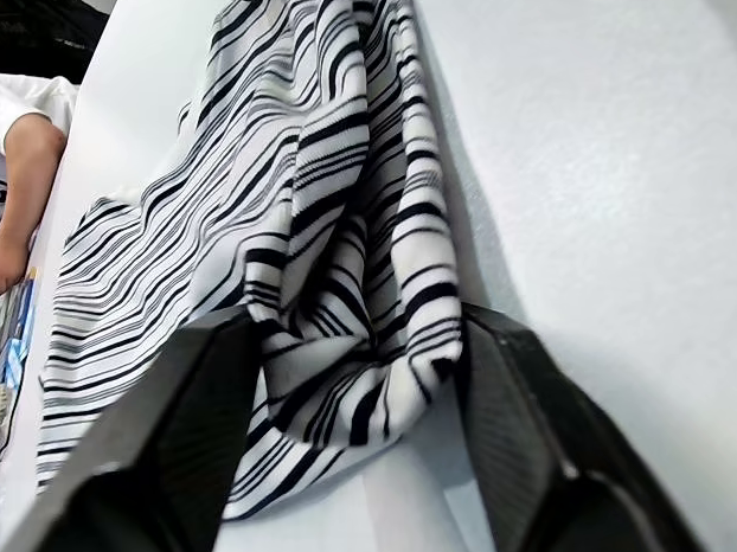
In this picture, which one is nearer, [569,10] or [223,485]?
[223,485]

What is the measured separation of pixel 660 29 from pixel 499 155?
43 millimetres

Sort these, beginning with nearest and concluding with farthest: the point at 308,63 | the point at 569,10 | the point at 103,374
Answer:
the point at 569,10, the point at 308,63, the point at 103,374

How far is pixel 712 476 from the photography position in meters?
0.06

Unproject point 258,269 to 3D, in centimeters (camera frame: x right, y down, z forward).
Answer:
(-2.8, -0.2, 9.1)

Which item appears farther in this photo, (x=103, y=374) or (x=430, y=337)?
(x=103, y=374)

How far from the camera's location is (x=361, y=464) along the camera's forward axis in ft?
0.33

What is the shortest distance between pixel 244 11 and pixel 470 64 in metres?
0.16

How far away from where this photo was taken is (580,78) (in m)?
0.09

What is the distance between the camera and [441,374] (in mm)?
75

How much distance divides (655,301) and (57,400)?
34.1cm

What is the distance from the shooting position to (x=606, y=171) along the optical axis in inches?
3.31

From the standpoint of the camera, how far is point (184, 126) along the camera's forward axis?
24.0 centimetres

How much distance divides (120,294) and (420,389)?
0.808 ft

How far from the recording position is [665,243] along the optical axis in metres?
0.07

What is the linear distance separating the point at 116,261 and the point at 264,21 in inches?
7.43

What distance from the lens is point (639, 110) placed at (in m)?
0.08

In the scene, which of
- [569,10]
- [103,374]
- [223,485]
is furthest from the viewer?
[103,374]

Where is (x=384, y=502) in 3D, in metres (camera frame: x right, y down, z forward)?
(0.004, 0.061, 0.094)

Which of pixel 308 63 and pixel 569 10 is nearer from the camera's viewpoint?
pixel 569 10

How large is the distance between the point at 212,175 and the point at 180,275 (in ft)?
0.19

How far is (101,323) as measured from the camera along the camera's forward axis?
249 mm

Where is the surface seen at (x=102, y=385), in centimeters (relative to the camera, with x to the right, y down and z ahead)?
(-16.6, 6.9, 22.1)
